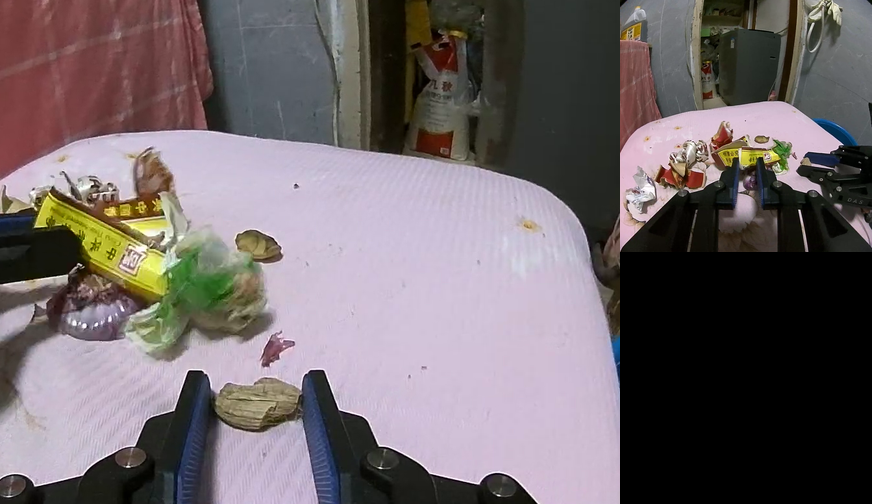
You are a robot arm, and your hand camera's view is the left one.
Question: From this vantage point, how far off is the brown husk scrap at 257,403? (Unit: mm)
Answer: 107mm

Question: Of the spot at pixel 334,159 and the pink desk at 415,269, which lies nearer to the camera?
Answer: The pink desk at 415,269

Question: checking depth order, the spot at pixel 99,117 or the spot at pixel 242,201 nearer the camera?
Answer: The spot at pixel 242,201

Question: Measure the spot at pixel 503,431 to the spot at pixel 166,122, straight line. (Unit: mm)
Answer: 561mm

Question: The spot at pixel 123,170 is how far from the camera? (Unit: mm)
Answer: 264mm

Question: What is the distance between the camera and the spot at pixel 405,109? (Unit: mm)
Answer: 1439mm

